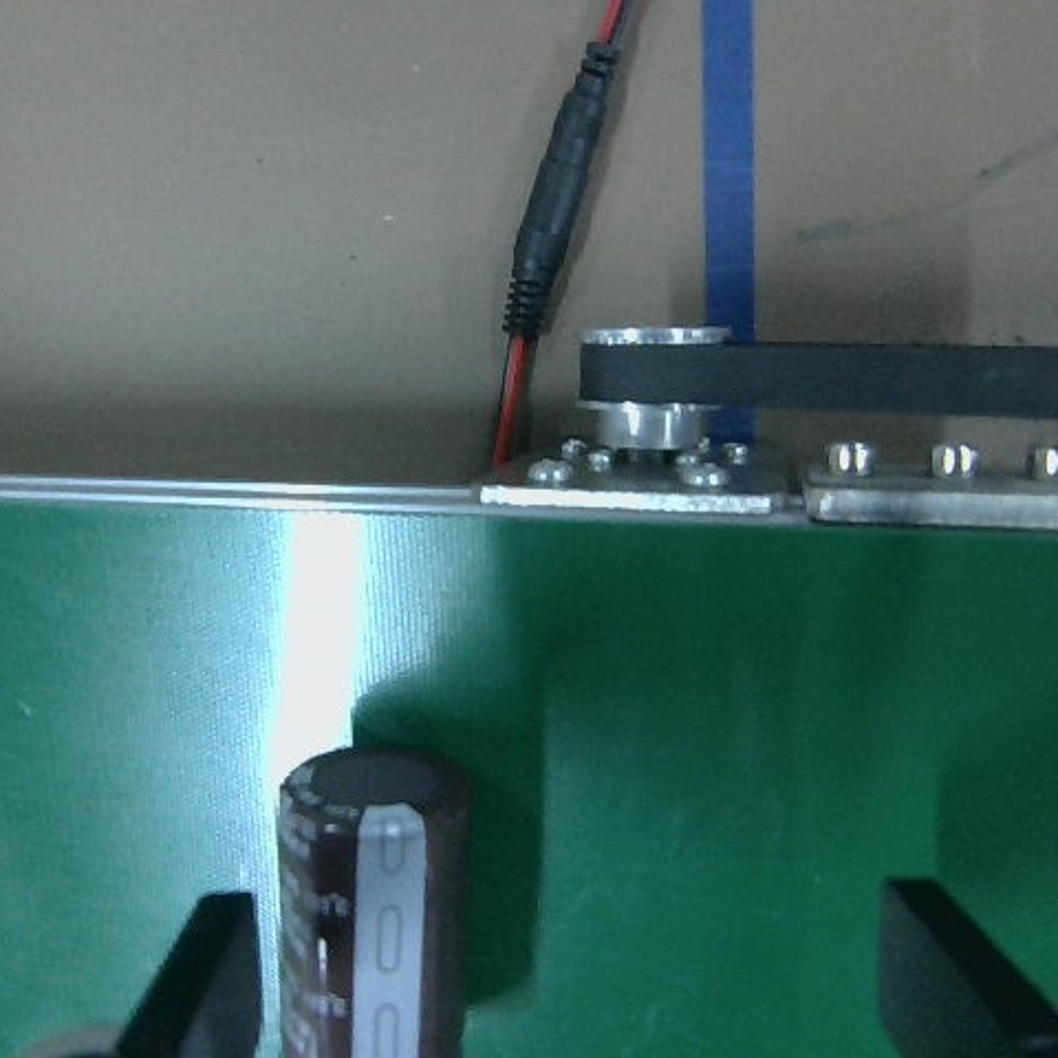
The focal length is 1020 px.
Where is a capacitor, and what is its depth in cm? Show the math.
Pixel: (375, 821)
Edge pixels: (283, 902), (463, 902)
Apparent span = 463 - 283 = 180 px
Real span ≈ 2.8 cm
Depth = focal length × real span / apparent span = 1020 × 2.8 / 180 = 15.9 cm
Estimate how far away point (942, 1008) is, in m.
0.125
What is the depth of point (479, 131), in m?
0.218
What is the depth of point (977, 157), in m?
0.197
